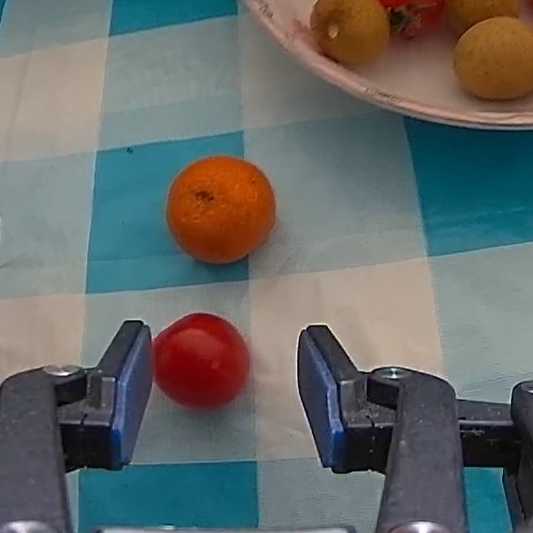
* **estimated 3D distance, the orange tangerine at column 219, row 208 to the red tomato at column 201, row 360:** 4.4 centimetres.
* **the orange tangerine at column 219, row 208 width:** 3.3 centimetres.
